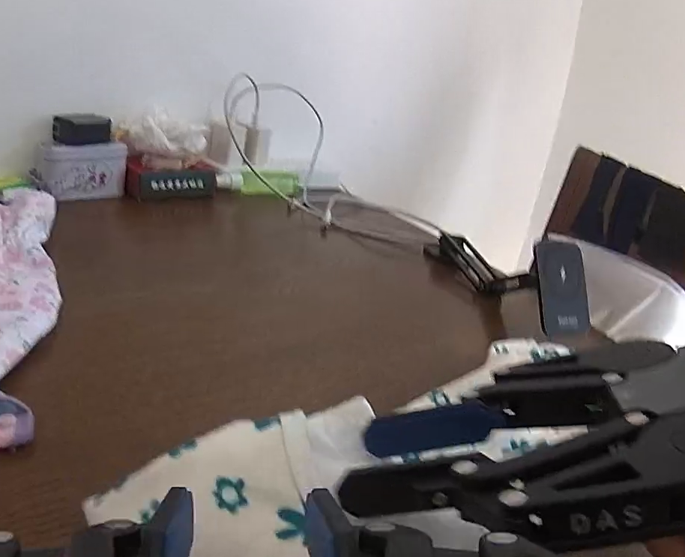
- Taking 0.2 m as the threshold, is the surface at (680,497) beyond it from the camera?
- no
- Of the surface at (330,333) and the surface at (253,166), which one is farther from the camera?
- the surface at (253,166)
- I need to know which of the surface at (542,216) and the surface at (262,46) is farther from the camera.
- the surface at (542,216)
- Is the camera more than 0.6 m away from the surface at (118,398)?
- no
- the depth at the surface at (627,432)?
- 0.17 m
